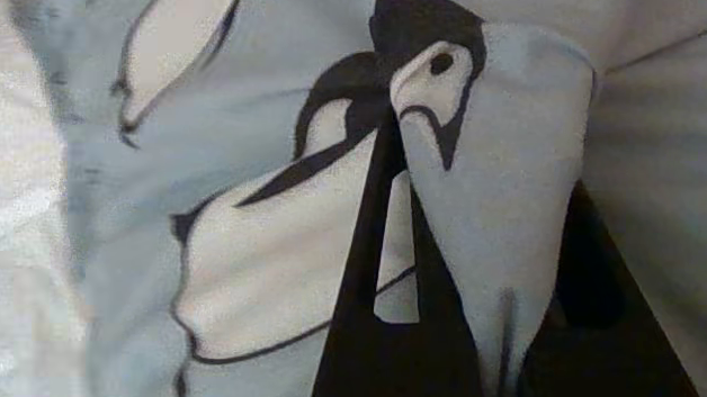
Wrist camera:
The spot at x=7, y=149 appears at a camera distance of 93.7 centimeters.
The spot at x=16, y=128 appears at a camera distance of 92.3 centimeters.
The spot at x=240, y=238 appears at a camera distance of 11.9 centimeters.
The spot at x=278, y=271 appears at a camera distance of 11.3 centimeters.
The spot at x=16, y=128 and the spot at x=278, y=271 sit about 90.8 centimeters from each other.
